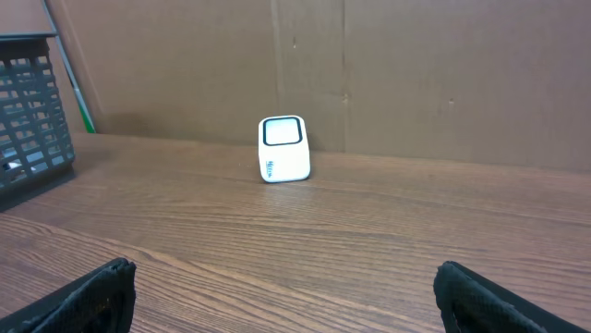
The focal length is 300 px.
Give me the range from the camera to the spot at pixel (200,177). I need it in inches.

roughly 23.2in

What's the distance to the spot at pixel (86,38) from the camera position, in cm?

roughly 82.8cm

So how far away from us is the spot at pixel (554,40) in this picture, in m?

roughly 0.442m

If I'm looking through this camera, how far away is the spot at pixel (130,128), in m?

roughly 0.911m

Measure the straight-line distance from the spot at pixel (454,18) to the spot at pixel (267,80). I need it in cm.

roughly 36.4cm

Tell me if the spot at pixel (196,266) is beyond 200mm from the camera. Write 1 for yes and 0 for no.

1

